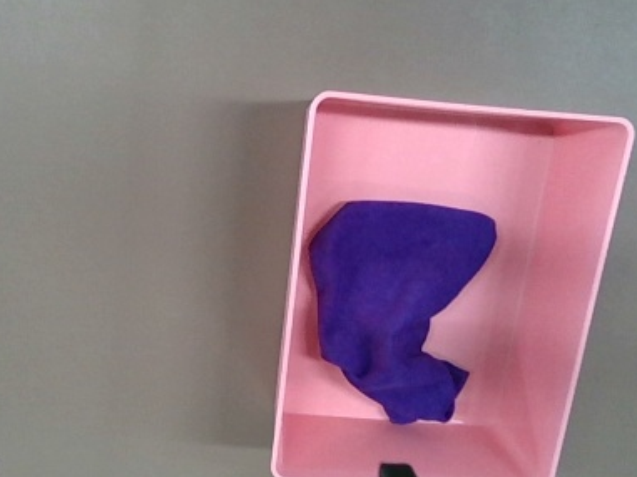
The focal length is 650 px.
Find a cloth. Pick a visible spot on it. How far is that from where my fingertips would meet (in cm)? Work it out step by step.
Where the fingertips would meet: at (194, 476), depth ≈ 16.4 cm
Cloth: at (390, 261), depth ≈ 56.7 cm
Ahead = object depth − fingertip depth = 56.7 − 16.4 = 40.3 cm
Right of the fingertips ≈ 14.5 cm
Down from the fingertips ≈ -4.1 cm
Distance = √(ahead² + right² + down²) = √(40.3² + 14.5² + (-4.1)²) = 43.0 cm
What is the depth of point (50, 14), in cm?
53.9
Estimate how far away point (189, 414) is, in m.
0.63
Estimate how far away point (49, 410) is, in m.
0.63
